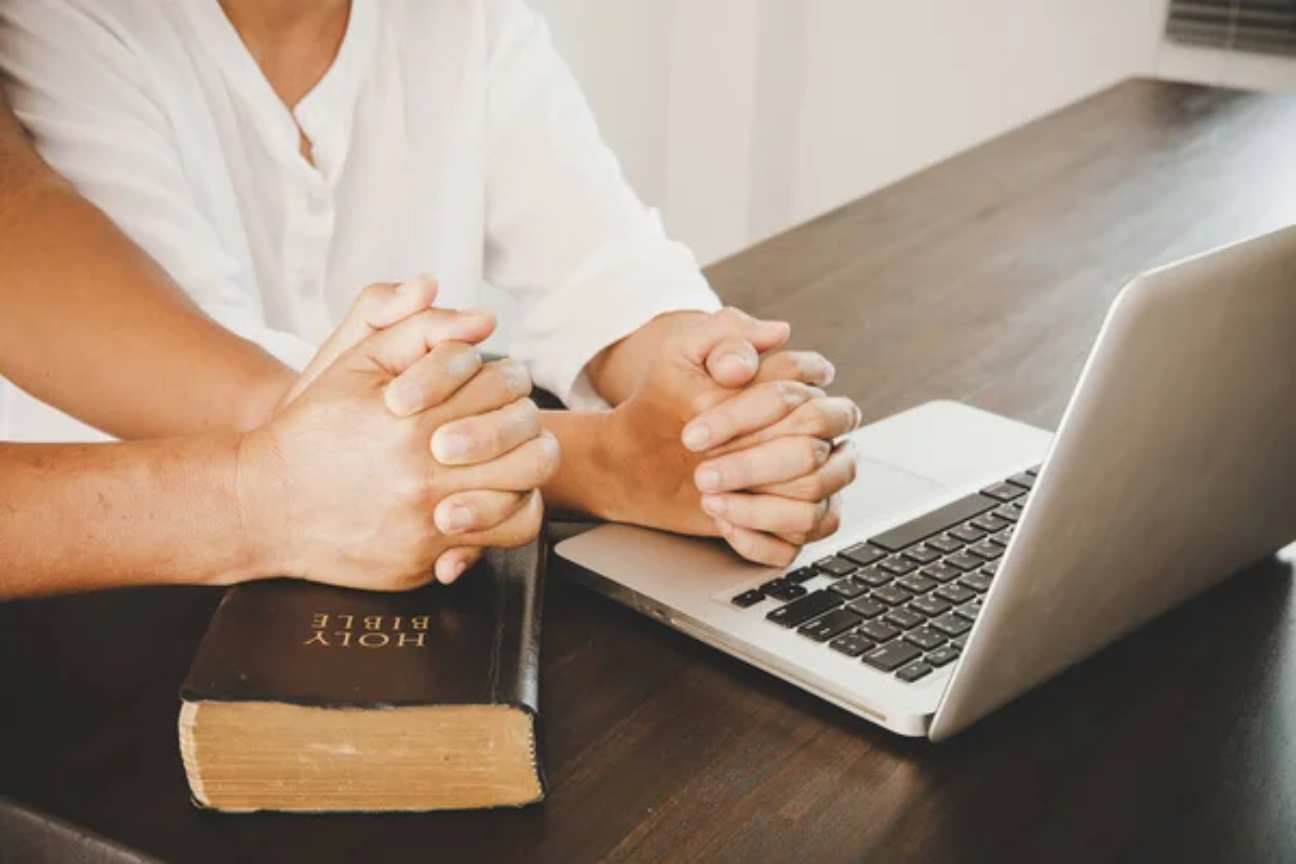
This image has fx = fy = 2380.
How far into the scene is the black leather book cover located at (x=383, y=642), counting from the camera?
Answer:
I'd say 106.4 cm.
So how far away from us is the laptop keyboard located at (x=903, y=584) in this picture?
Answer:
Somewhere near 116.9 cm.
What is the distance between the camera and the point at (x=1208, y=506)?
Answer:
Somewhere near 112.5 cm.
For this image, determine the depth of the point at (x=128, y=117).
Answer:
Approximately 148.9 cm.
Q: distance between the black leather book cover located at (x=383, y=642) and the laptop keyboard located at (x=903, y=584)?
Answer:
Straight line: 26.6 cm.
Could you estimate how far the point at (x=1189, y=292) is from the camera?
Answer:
Somewhere near 100.8 cm.
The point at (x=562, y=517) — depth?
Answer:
It's roughly 128.8 cm from the lens.
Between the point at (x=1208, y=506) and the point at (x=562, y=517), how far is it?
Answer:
Estimated: 35.1 cm.
